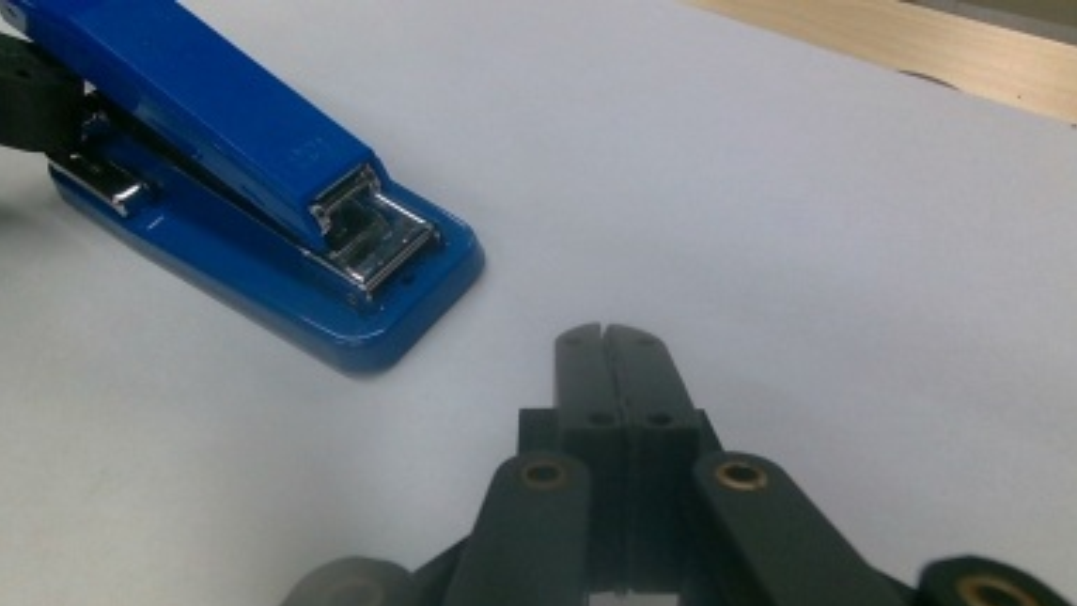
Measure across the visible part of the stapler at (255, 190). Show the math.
Real size ≈ 13.1 cm
Endpoints: (27, 43), (444, 311)
Size in the image = √((444 − 27)² + (311 − 43)²) = 496 px
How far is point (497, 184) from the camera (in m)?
0.18
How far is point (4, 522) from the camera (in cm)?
12.6
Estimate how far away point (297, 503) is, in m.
0.13
